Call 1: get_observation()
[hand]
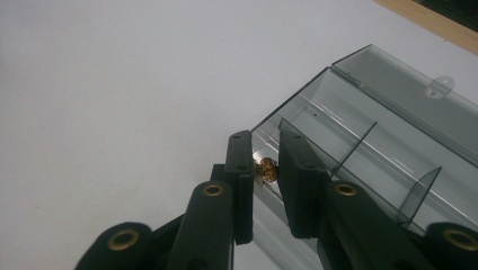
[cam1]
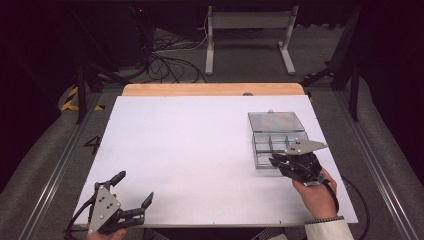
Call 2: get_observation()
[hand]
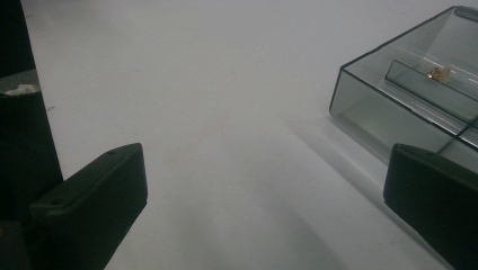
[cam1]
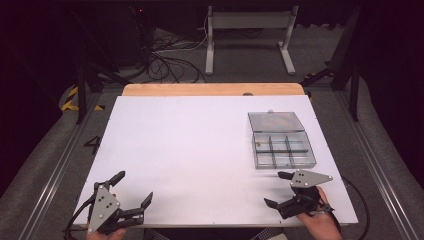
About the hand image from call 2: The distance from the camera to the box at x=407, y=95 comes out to 17cm.
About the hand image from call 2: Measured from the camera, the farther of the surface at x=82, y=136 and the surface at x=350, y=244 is the surface at x=82, y=136.
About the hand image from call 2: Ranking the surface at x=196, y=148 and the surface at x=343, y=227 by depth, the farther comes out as the surface at x=196, y=148.
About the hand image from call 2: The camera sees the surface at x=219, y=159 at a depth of 15cm.
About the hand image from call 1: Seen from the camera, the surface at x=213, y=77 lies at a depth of 26cm.
